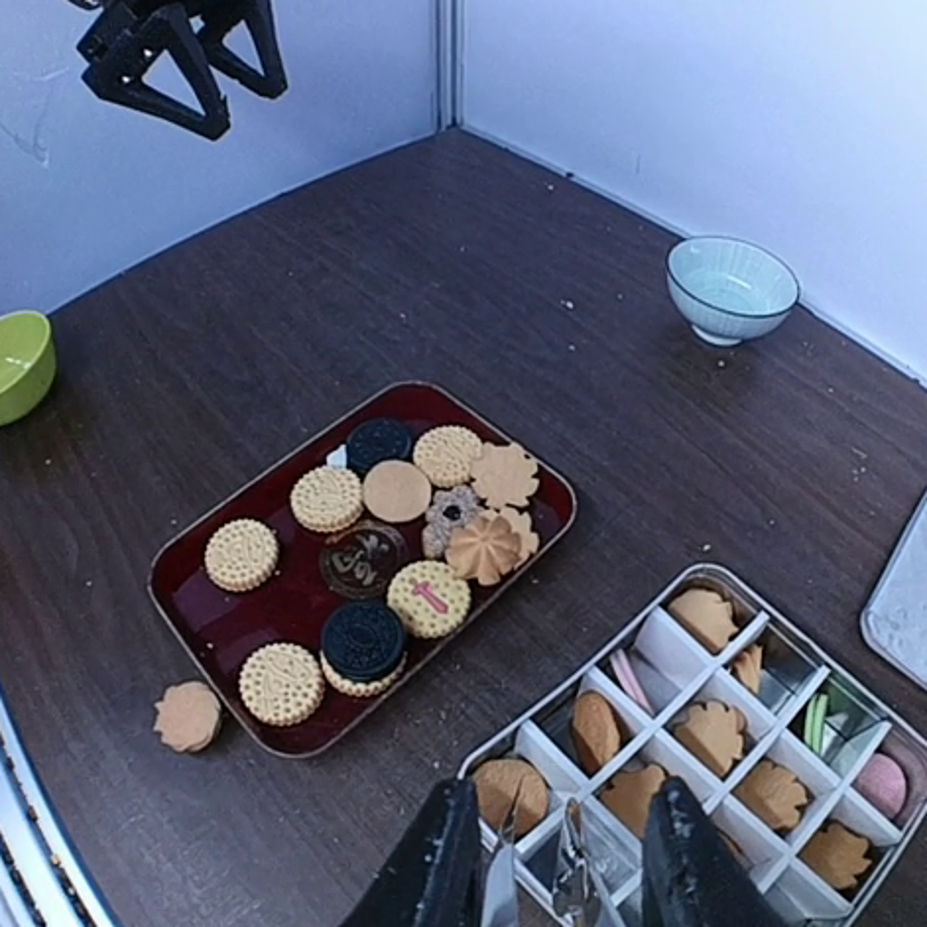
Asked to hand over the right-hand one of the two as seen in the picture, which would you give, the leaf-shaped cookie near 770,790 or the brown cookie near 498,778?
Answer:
The leaf-shaped cookie.
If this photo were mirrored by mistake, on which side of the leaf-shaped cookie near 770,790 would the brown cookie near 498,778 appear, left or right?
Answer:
Right.
